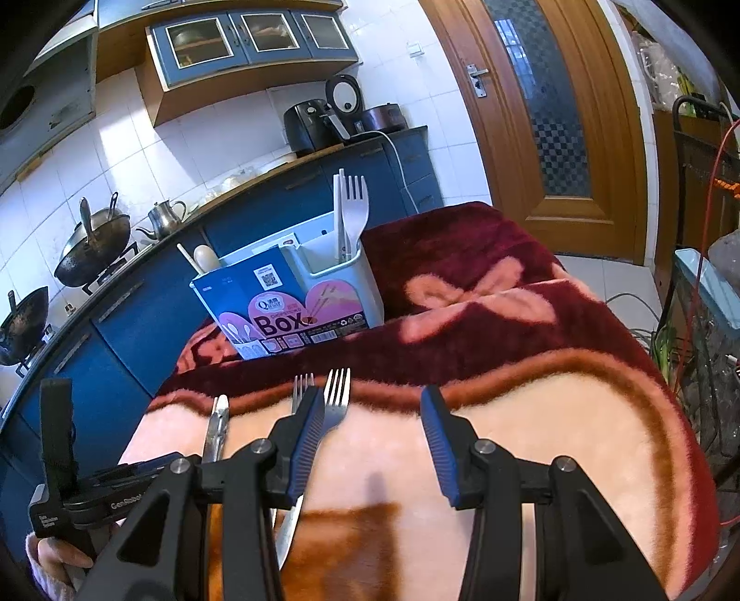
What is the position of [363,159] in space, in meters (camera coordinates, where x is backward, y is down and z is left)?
(-0.991, -0.637, 0.030)

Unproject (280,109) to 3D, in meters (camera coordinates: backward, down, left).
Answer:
(-1.135, -1.116, 0.479)

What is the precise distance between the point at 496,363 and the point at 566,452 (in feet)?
0.282

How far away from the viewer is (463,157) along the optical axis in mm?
1244

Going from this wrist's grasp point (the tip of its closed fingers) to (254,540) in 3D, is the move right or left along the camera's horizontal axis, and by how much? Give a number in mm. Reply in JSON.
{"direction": "left", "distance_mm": 26}

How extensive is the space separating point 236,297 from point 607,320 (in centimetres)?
33.8

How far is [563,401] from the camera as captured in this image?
14.3 centimetres

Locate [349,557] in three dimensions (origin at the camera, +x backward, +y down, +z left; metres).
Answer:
(-0.115, 0.129, 0.011)

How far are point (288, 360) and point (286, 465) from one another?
22.1 centimetres

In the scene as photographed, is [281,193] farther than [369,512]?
Yes

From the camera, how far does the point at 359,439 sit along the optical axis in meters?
0.181

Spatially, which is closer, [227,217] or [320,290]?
[320,290]

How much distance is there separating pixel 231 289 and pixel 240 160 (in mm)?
1192

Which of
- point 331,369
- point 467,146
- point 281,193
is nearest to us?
point 331,369

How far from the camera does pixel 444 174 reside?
54.11 inches

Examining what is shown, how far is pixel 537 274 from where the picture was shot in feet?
0.895

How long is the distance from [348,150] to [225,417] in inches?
39.63

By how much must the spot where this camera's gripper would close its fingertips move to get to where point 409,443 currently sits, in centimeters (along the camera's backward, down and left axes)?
(-3.7, 4.1, -2.3)

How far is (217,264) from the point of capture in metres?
0.303

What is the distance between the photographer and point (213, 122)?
91.7 centimetres

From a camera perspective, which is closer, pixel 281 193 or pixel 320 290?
pixel 320 290

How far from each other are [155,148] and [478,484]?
4.579 feet

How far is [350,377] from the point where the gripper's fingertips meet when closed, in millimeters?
106

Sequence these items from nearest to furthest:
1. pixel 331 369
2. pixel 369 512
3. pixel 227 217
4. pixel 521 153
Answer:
pixel 369 512 → pixel 331 369 → pixel 227 217 → pixel 521 153

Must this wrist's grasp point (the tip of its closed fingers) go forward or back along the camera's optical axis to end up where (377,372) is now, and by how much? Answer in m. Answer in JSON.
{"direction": "forward", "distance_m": 0.099}

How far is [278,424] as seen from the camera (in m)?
0.090

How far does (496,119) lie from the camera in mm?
977
